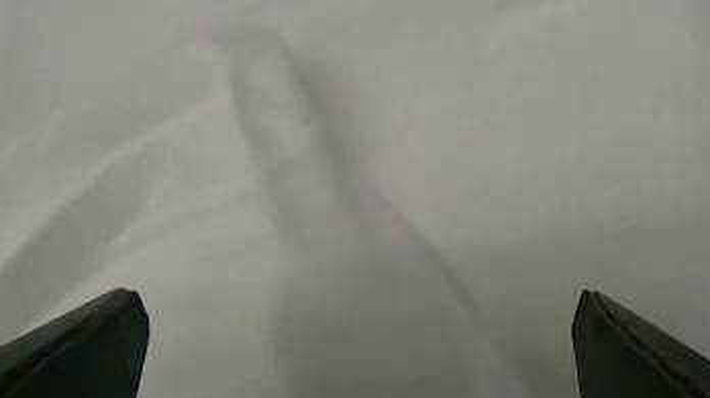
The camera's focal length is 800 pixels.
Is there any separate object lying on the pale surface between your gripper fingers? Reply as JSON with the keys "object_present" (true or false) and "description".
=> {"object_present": false, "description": "only the pale, creased surface is visible between the fingers"}
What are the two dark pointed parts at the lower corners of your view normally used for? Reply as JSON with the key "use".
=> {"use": "gripping and holding objects"}
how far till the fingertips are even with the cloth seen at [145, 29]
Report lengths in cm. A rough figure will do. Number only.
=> 10
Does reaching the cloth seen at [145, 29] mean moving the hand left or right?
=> left
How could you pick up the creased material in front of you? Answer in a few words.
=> Gently pinch a raised fold.
